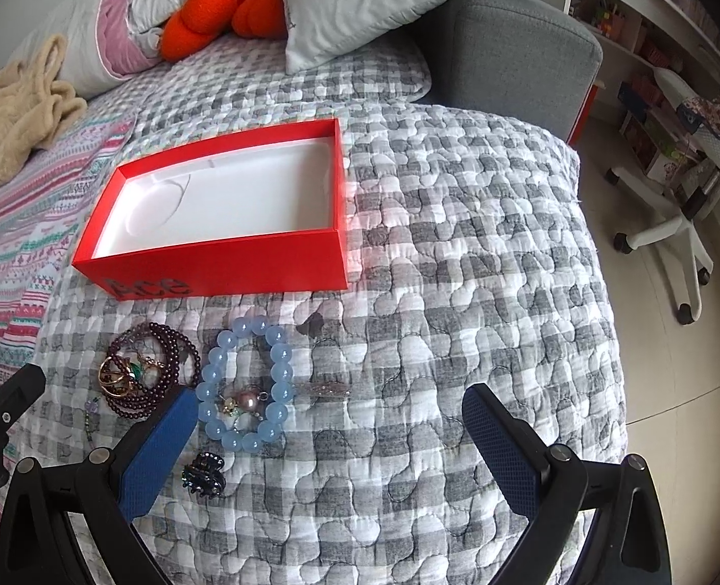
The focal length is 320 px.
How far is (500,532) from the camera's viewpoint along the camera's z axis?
0.119 m

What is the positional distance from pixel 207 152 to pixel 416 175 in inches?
6.16

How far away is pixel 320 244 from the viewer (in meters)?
0.143

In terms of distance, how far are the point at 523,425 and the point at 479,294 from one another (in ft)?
0.384

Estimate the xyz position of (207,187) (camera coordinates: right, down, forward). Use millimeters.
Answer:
(-102, -72, 185)

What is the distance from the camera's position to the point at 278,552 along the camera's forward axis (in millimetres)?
118

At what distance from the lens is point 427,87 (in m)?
0.325

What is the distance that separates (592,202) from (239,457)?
1060mm

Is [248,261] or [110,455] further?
[248,261]

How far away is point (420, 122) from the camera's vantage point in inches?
10.21

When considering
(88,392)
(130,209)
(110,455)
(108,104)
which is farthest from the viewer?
(108,104)

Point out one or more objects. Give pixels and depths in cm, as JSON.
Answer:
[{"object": "beads", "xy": [246, 397], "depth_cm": 15.6}, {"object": "red box", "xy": [241, 264], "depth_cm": 15.6}]

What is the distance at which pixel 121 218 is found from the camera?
18.0 cm

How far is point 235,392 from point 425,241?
14.9 centimetres

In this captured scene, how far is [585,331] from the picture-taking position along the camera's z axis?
170 mm

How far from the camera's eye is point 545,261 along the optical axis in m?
0.194

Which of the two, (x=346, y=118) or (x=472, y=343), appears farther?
(x=346, y=118)

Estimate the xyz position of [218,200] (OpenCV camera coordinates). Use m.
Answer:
(-0.089, -0.059, 0.179)
